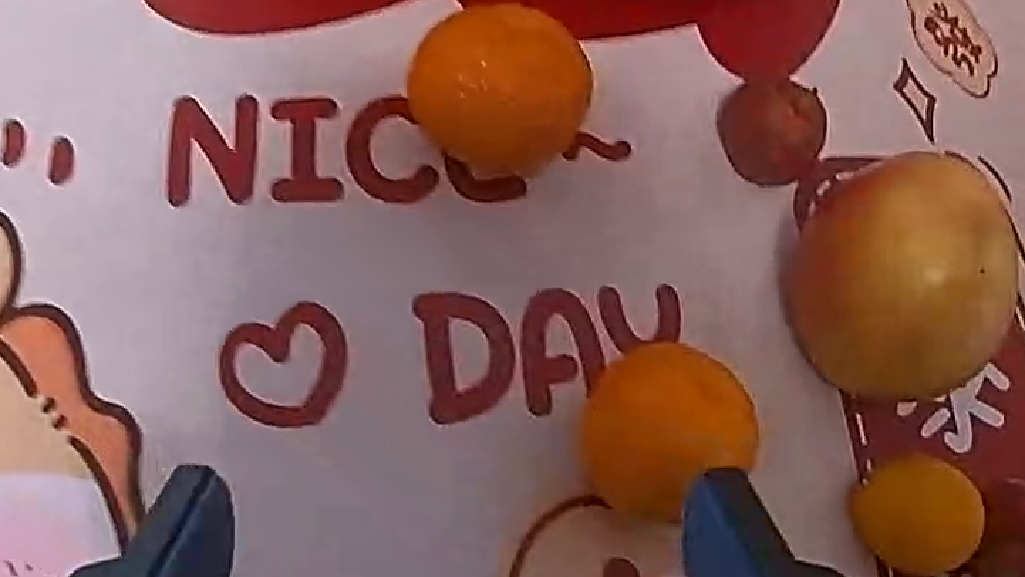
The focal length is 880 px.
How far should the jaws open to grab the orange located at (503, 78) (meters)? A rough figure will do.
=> About 0.04 meters.
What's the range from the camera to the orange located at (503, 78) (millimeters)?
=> Estimated at 198 millimeters.
